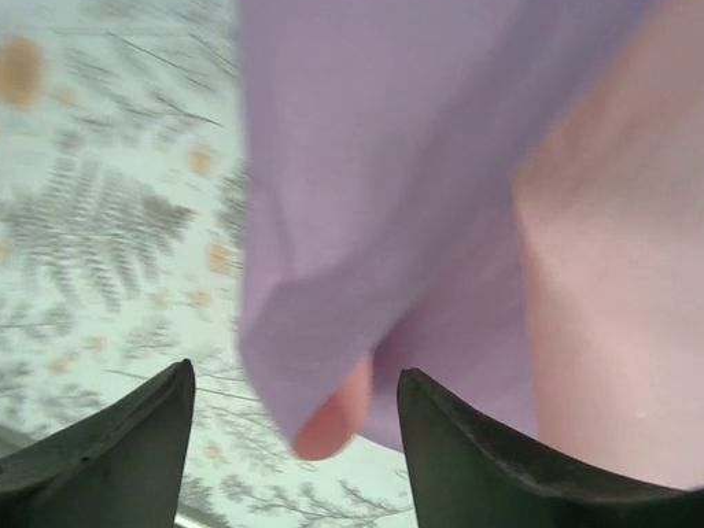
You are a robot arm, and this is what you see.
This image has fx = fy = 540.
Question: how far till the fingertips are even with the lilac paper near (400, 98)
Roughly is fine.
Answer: 17 cm more.

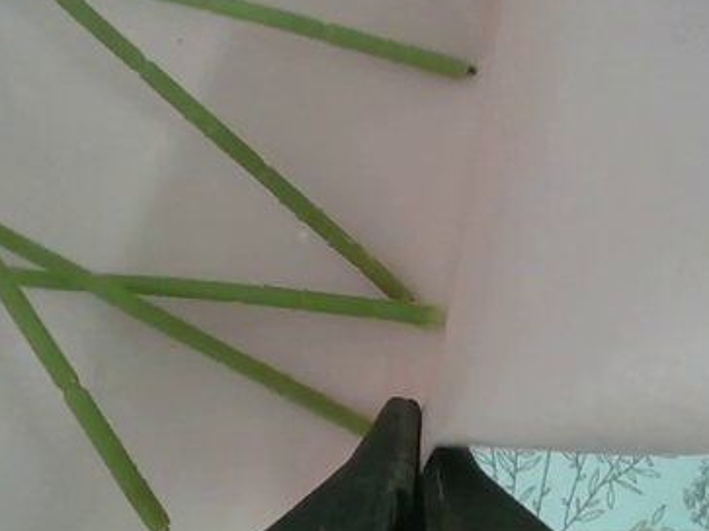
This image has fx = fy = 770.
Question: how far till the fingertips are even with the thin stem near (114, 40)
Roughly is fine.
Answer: 14 cm more.

